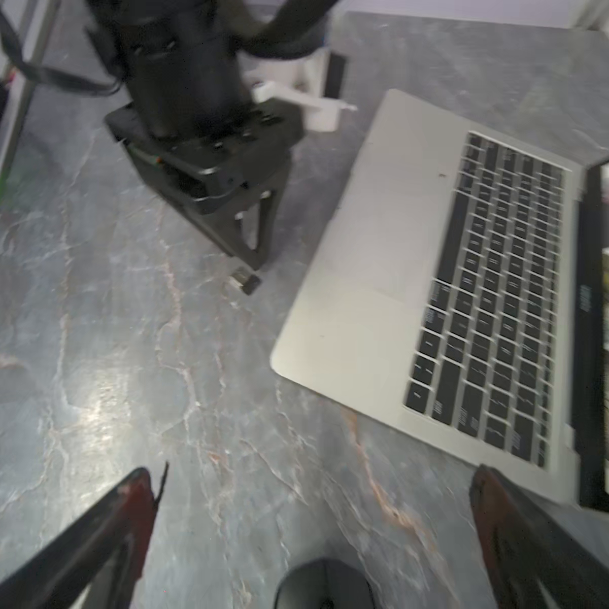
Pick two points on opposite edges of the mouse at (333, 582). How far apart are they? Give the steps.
True span: about 4.8 cm
Edge pixels: (279, 582), (369, 582)
Apparent span = 369 - 279 = 90 px
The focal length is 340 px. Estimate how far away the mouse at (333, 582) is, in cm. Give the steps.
Distance = focal length * true span / apparent span = 340 * 4.8 / 90 = 18.1 cm
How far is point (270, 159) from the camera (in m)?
0.17
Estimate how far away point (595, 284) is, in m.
0.28
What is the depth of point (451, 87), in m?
0.39
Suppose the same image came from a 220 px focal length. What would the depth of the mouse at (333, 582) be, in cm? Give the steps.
Distance = focal length * true span / apparent span = 220 * 4.8 / 90 = 11.7 cm
